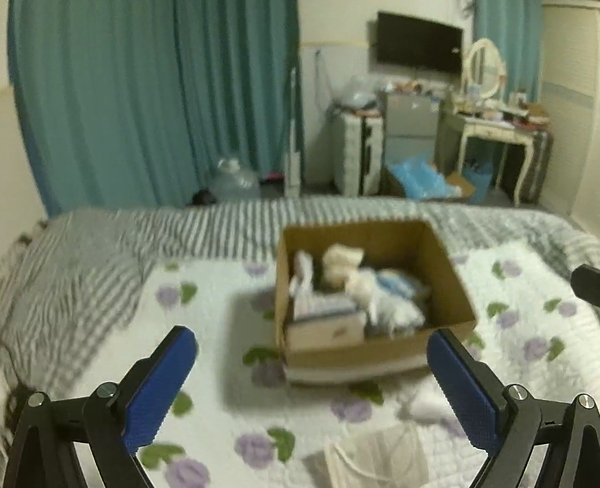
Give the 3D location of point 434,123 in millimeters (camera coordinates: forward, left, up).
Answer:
(1690, -911, 827)

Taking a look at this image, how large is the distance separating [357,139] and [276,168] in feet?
2.622

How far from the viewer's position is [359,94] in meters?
1.673

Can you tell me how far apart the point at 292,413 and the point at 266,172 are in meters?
2.168

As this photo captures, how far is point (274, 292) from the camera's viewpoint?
44.0cm

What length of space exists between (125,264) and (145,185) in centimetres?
116.1

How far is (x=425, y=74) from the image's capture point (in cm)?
177.1

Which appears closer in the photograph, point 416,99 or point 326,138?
point 416,99

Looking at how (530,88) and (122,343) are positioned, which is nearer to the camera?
(122,343)

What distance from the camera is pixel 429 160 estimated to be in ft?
5.977

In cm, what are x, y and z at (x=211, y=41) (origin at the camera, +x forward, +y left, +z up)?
(166.5, 66.5, 149.2)

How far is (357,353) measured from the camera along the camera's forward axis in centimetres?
25.7

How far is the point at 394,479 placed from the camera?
7.70 inches

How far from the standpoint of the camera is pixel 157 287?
1.391 ft

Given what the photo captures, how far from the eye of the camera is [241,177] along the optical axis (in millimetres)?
1624

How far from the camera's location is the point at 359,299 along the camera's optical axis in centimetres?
32.9

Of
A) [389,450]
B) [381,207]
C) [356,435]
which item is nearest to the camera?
[389,450]

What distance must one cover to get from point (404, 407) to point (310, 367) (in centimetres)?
12.8

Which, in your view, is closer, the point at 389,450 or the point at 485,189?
the point at 389,450

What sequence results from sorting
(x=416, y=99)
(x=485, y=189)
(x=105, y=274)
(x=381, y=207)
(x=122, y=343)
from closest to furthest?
1. (x=122, y=343)
2. (x=105, y=274)
3. (x=381, y=207)
4. (x=416, y=99)
5. (x=485, y=189)

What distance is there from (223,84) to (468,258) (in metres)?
2.076

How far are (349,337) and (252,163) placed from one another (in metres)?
2.164

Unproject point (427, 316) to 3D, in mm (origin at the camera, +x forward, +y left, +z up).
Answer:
(361, -175, -100)
